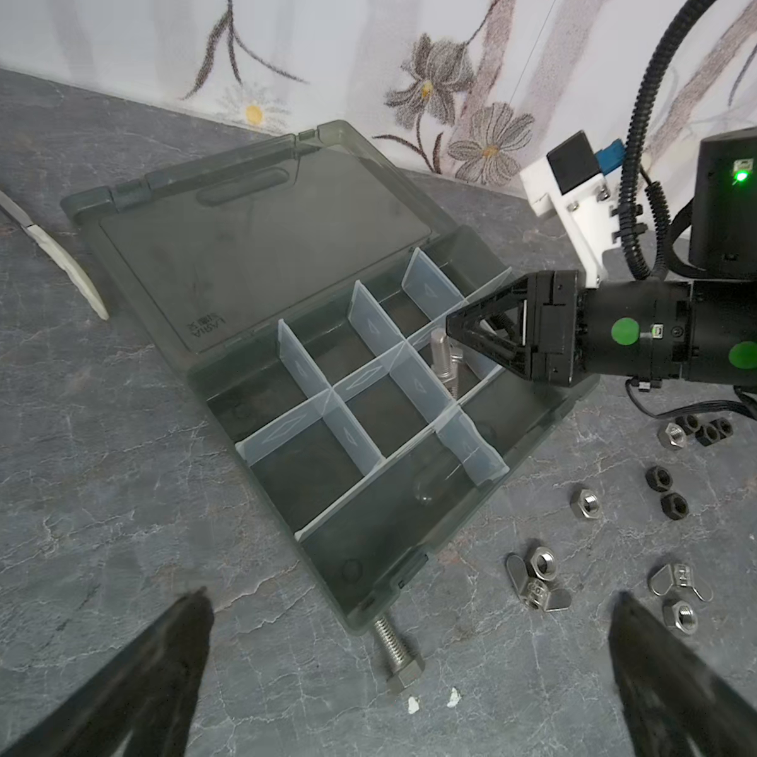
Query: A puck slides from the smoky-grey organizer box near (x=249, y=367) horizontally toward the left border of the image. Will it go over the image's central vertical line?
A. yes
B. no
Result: B.
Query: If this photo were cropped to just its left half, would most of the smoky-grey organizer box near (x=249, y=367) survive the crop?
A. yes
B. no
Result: A.
